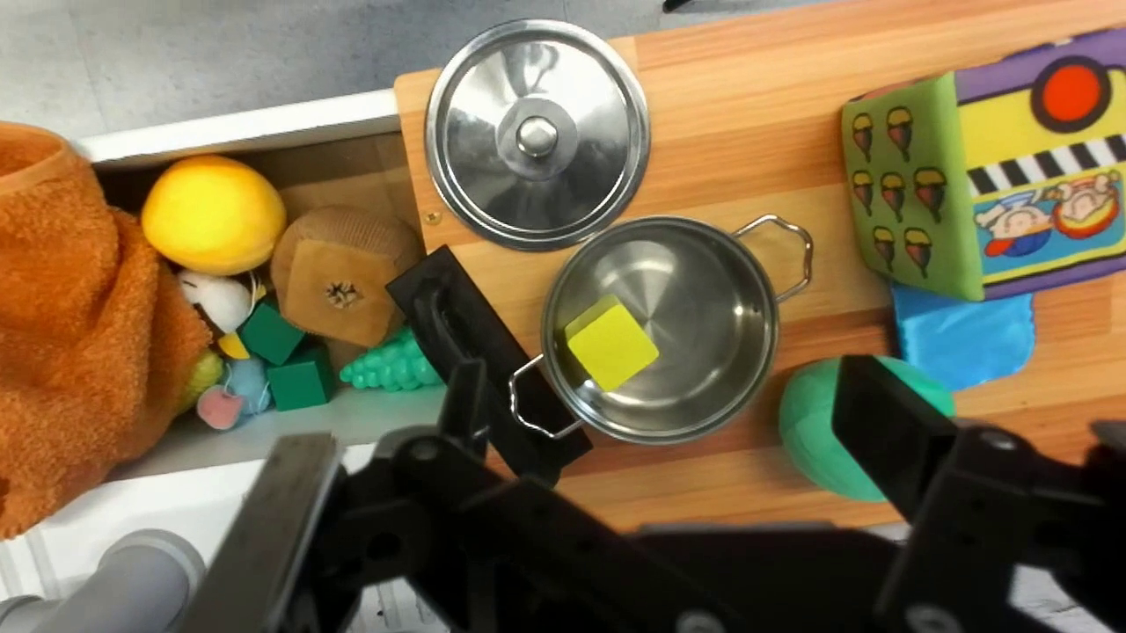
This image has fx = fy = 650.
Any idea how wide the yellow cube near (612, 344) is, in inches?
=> ~1.3 in
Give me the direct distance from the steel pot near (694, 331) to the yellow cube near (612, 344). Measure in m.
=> ~0.049 m
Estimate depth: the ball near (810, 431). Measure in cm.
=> ~29.2 cm
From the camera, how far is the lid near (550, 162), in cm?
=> ~30.0 cm
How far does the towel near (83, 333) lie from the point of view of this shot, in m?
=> ~0.308 m
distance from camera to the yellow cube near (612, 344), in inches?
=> ~11.5 in
